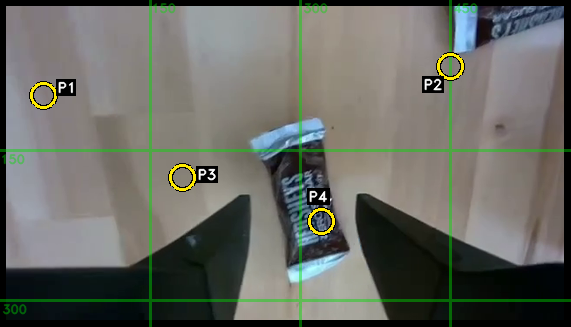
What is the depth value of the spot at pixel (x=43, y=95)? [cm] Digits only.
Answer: 12.2
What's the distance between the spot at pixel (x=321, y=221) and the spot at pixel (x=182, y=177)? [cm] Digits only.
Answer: 6.8
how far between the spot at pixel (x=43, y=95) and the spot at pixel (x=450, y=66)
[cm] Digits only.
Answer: 17.9
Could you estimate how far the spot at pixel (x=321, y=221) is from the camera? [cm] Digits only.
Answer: 12.4
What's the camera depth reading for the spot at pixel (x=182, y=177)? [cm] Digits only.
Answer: 13.5
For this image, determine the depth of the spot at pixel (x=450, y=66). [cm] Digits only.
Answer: 12.8
